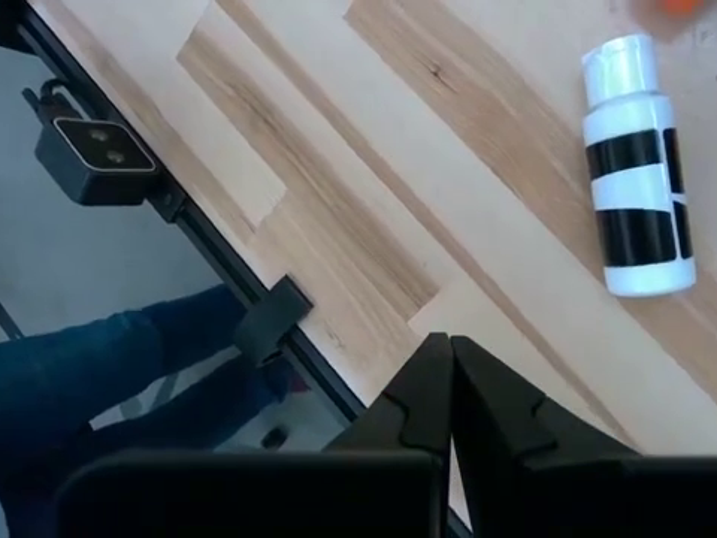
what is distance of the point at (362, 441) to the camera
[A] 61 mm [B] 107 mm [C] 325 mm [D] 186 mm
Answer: [A]
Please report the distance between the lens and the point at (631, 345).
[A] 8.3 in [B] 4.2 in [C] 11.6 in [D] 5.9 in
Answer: [A]
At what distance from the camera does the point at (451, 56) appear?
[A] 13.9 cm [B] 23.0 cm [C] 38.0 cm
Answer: [B]
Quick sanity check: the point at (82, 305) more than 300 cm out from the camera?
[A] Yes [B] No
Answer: [B]
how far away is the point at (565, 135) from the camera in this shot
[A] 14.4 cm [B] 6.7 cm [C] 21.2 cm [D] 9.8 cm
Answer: [C]
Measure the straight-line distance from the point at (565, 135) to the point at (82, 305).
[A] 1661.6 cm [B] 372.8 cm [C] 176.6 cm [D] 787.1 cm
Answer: [C]
